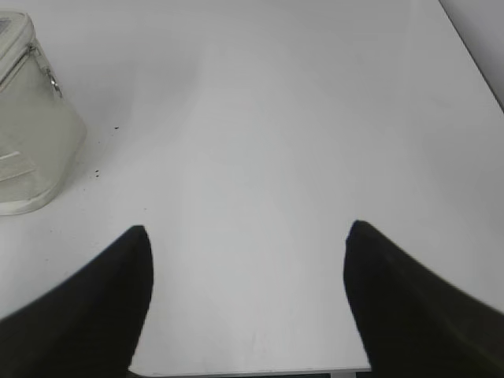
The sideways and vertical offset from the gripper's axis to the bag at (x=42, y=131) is 19.5cm to the left and 4.5cm down.
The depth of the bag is 37.6cm.
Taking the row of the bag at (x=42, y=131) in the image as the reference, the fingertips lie below it.
